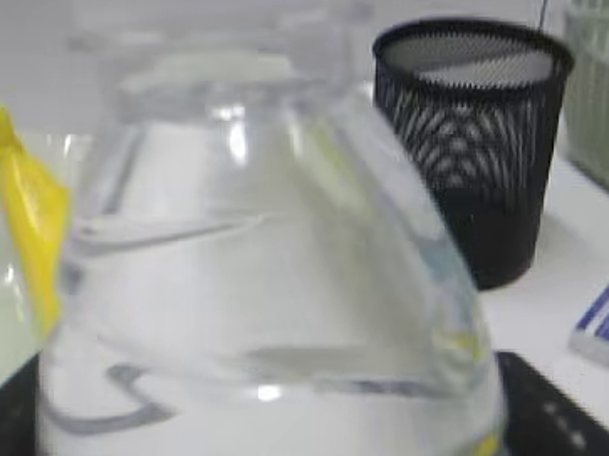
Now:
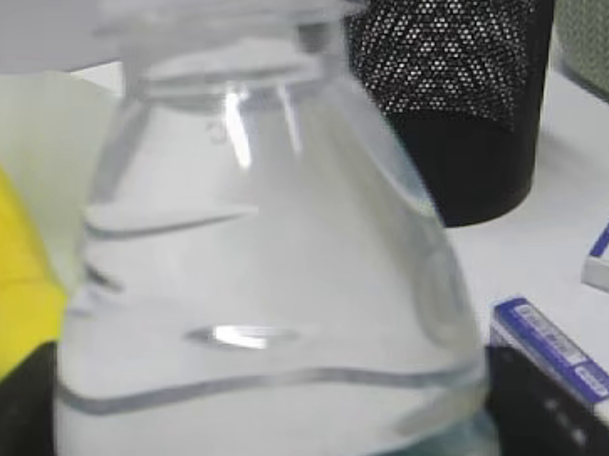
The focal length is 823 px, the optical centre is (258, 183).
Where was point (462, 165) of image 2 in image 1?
[471, 242]
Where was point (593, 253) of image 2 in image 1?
[578, 327]
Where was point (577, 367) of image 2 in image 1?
hidden
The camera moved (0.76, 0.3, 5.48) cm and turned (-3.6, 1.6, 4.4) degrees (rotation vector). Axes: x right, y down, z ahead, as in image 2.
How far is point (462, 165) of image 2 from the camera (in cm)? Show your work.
In image 1: (471, 242)
Lens distortion: small
Corrected for the turn = (471, 242) rotated by (3.6, -1.6, -4.4) degrees = (448, 175)
Shift in x = 448 - 462 = -14 px
Pixels from centre = 448 - 258 = 190 px
Depth = (focal length * move right - pixels from centre * move ahead) / shift = (823 * 0.76 - 190 * 5.48) / (-14) = (625.48 - 1041.2) / (-14) = -415.72 / (-14) = 29.7 cm
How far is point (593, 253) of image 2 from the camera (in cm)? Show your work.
In image 1: (578, 327)
Lens distortion: small
Corrected for the turn = (578, 327) rotated by (3.6, -1.6, -4.4) degrees = (557, 249)
Shift in x = 557 - 593 = -36 px
Pixels from centre = 557 - 258 = 299 px
Depth = (focal length * move right - pixels from centre * move ahead) / shift = (823 * 0.76 - 299 * 5.48) / (-36) = (625.48 - 1638.52) / (-36) = -1013.04 / (-36) = 28.1 cm
